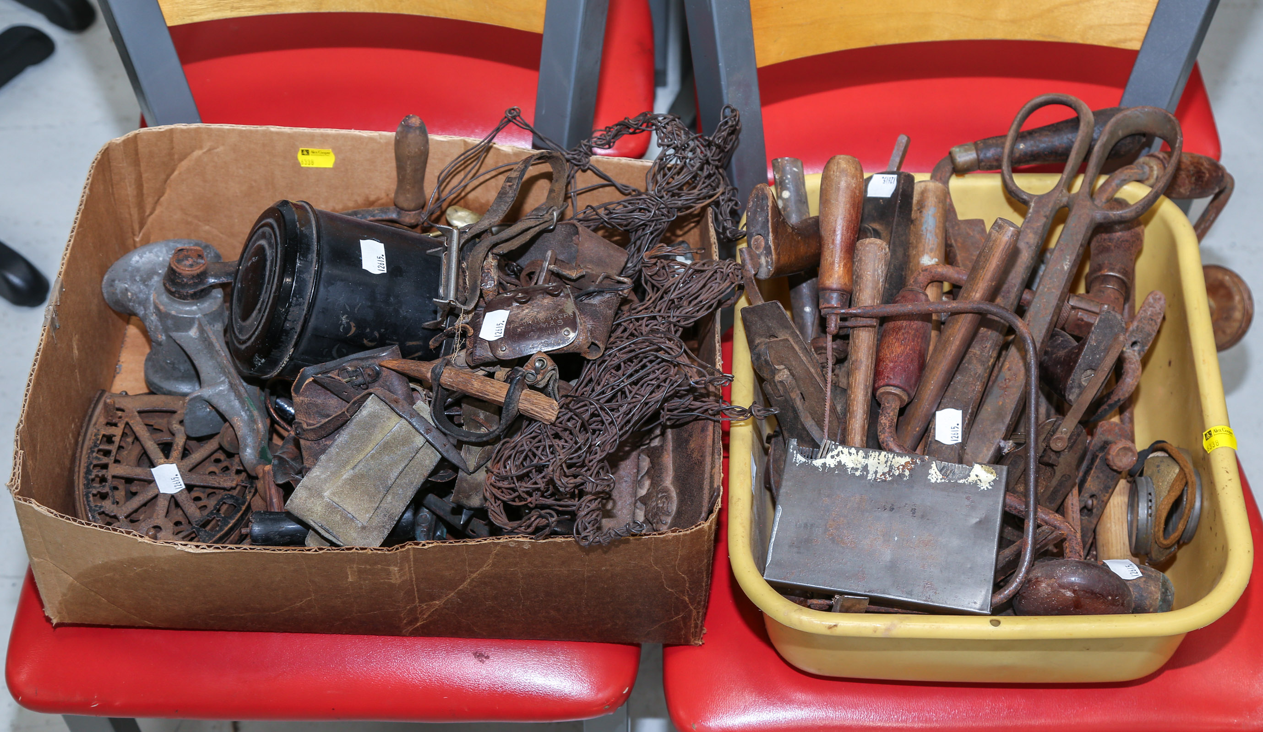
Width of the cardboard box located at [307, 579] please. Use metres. around 0.484 metres
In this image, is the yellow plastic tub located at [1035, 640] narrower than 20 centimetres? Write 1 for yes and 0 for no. 0
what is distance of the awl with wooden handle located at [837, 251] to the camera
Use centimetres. around 89.8 centimetres
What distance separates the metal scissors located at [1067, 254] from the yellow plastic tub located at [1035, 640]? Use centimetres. around 28.4 centimetres
